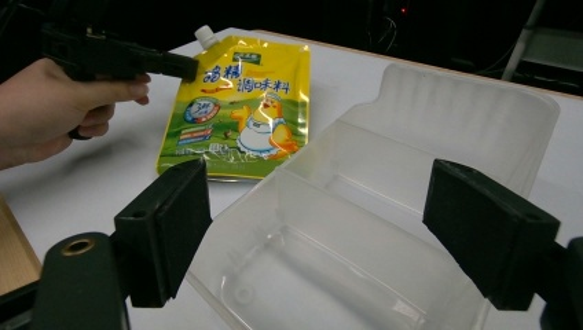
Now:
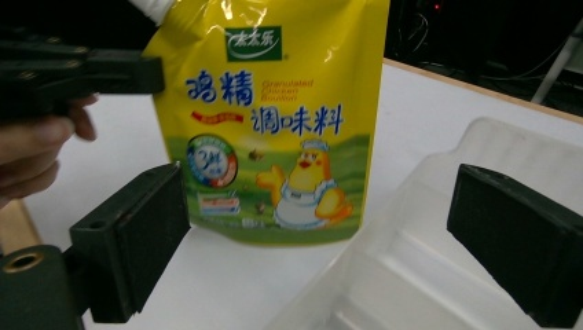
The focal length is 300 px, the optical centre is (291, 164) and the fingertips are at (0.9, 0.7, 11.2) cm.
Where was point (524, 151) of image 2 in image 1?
[427, 88]
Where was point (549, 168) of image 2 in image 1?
[448, 99]
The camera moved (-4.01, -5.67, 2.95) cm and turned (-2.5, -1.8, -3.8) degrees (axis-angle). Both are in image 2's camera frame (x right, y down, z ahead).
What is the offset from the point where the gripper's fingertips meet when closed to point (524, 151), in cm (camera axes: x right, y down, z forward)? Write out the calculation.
Same point in image 1: (427, 88)
Lens distortion: small
Corrected for the turn = (427, 88) rotated by (2.5, 1.8, 3.8) degrees = (446, 82)
Shift in x = 446 - 524 = -78 px
Pixels from centre = 446 - 291 = 155 px
Depth = (focal length * move right - pixels from centre * move ahead) / shift = (300 * (-4.01) - 155 * 2.95) / (-78) = (-1203 - 457.25) / (-78) = -1660.25 / (-78) = 21.3 cm
Right of the camera ≈ 16.8 cm
Down from the camera ≈ -0.9 cm
From the fingertips = (right, down, depth) - fingertips = (16.8, -0.9, 21.3) - (0.9, 0.7, 11.2) = (15.9, -1.6, 10.1) cm
Between the fingers? no
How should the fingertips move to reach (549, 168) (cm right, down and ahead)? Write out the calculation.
Same point in image 1: (448, 99)
Lens distortion: small
Corrected for the turn = (448, 99) rotated by (2.5, 1.8, 3.8) degrees = (466, 95)
Shift in x = 466 - 549 = -83 px
Pixels from centre = 466 - 291 = 175 px
Depth = (focal length * move right - pixels from centre * move ahead) / shift = (300 * (-4.01) - 175 * 2.95) / (-83) = (-1203 - 516.25) / (-83) = -1719.25 / (-83) = 20.7 cm
Right of the camera ≈ 18.0 cm
Down from the camera ≈ 0.3 cm
From the fingertips = (right, down, depth) - fingertips = (18.0, 0.3, 20.7) - (0.9, 0.7, 11.2) = (17.1, -0.4, 9.5) cm
Between the fingers? no
